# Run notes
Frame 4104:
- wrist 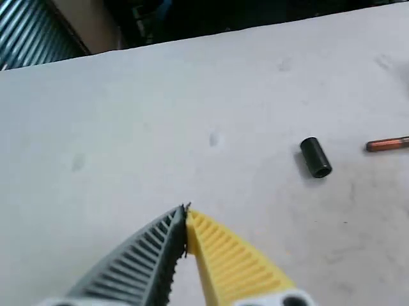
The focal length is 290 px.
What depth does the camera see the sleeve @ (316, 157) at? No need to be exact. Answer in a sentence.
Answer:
Its depth is about 25 cm.
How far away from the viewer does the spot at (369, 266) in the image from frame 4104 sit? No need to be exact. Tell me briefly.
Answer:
About 21 cm from the camera.
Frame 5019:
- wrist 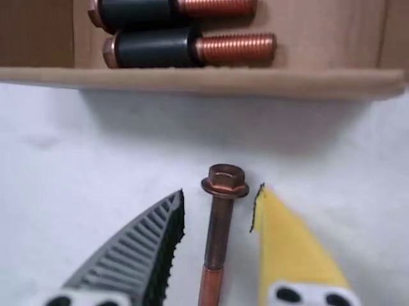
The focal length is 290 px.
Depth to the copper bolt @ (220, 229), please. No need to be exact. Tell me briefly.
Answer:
Around 13 cm.
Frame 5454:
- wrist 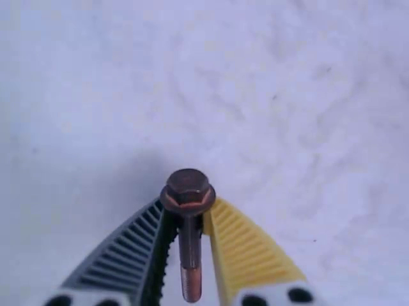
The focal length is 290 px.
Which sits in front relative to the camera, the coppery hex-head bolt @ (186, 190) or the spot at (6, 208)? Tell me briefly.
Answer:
the coppery hex-head bolt @ (186, 190)
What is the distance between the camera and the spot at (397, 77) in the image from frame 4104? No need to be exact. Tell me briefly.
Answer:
Maybe 31 cm.
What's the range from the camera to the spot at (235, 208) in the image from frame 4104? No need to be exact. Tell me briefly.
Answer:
Approximately 25 cm.
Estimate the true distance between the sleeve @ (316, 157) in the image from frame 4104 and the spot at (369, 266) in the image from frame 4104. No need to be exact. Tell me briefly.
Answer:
9 cm or so.
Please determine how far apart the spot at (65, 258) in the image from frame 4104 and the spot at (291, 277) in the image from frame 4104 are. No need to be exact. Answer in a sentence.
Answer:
That's roughly 18 cm.
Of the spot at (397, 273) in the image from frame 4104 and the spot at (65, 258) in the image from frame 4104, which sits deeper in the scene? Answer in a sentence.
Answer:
The farther one is the spot at (65, 258) in the image from frame 4104.
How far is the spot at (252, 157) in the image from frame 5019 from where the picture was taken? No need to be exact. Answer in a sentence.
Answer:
I'd estimate 13 cm.
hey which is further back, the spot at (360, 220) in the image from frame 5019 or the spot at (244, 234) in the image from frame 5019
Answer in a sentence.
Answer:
That would be the spot at (244, 234) in the image from frame 5019.
